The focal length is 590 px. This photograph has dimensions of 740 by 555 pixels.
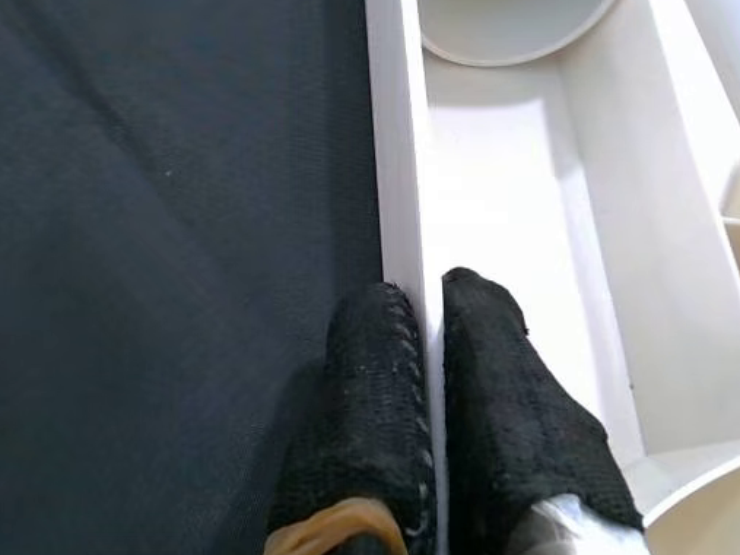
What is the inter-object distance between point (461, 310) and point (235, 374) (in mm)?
59

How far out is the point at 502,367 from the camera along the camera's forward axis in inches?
2.67

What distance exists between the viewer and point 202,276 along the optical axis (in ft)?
0.423

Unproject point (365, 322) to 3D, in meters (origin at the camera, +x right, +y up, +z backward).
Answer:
(0.000, -0.006, -0.076)

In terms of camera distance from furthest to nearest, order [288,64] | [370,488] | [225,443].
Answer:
[288,64] → [225,443] → [370,488]

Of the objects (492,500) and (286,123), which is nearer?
(492,500)

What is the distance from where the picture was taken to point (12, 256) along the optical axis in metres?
0.125

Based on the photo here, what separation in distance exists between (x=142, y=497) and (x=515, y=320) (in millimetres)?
76

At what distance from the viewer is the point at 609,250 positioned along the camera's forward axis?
0.545 ft

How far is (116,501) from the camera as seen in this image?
0.106m

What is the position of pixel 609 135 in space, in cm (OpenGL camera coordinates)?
(6.9, 4.1, -17.0)

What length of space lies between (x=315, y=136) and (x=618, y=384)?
0.335 ft

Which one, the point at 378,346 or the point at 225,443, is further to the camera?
the point at 225,443

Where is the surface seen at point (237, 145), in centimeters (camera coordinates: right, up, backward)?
(-3.2, 3.2, -14.5)

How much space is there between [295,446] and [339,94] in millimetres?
114

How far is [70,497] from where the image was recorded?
0.105 metres

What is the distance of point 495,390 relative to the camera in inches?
2.56

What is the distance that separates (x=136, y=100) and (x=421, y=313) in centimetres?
10.3

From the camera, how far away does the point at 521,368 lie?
0.068 meters

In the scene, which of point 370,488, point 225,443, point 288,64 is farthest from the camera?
point 288,64

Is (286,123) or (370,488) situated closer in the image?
(370,488)

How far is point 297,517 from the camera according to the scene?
5.7cm
